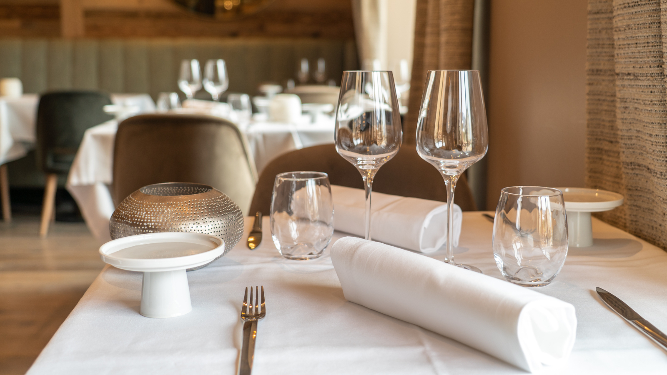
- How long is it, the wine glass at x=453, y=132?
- I'd put the wine glass at x=453, y=132 at 215 mm.
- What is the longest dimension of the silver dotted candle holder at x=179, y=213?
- 149 mm, roughly.
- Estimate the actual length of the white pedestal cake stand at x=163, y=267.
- Looks like 118 mm.
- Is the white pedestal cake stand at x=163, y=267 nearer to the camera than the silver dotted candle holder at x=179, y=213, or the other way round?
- It's the white pedestal cake stand.
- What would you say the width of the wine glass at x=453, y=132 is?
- I'd say 77 mm.
